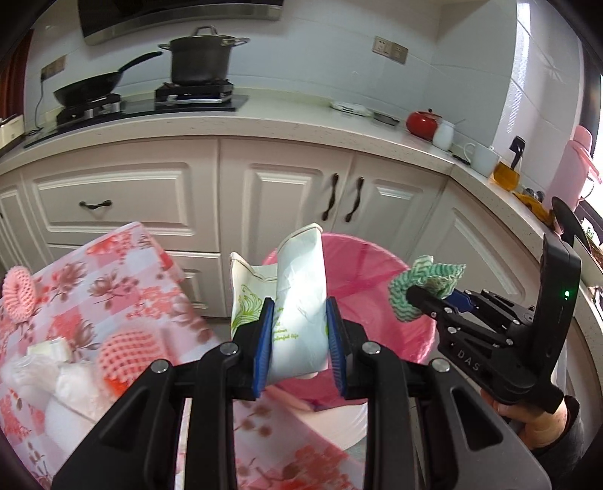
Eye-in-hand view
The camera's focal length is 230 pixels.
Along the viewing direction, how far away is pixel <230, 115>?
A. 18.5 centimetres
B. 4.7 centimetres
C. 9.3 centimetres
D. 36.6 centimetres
D.

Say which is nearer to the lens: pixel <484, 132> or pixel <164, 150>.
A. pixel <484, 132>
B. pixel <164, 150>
B.

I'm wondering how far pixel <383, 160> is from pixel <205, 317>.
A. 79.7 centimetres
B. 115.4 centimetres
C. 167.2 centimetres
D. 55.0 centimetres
A.

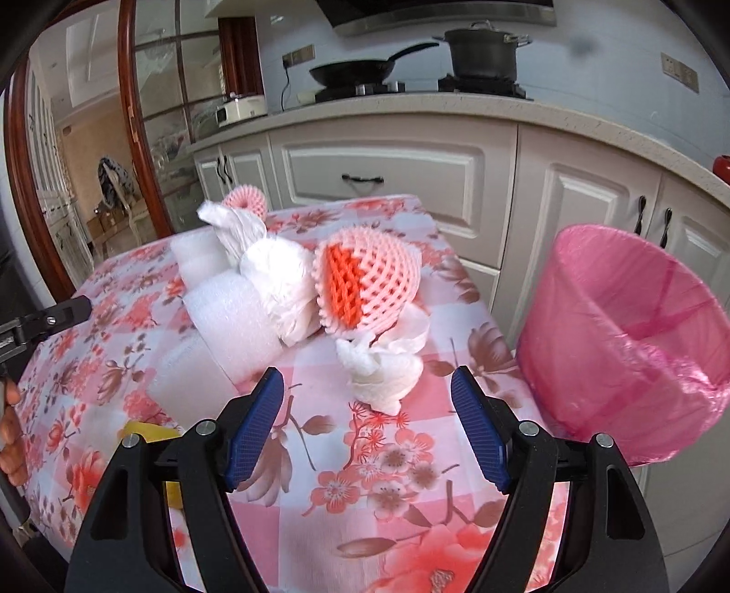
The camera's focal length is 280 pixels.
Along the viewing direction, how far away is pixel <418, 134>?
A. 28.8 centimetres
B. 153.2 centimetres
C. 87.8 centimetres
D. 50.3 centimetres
D.

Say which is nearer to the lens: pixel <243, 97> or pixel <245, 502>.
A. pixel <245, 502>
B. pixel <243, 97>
A.

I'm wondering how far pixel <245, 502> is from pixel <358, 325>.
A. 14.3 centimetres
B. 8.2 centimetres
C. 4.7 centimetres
A.

